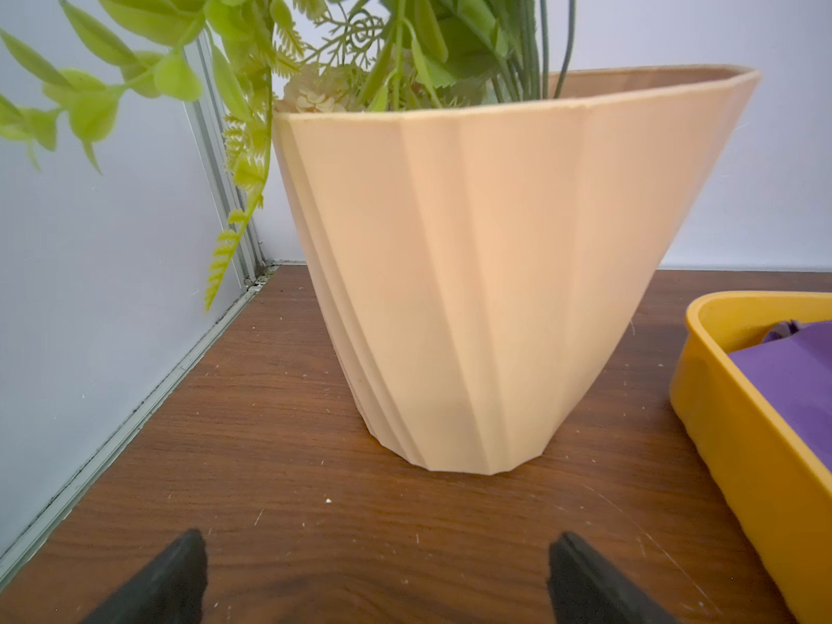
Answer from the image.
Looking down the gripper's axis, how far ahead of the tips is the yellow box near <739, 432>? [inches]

Around 2.7 in.

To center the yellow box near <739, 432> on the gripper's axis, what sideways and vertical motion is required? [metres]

Right 0.182 m, down 0.035 m.

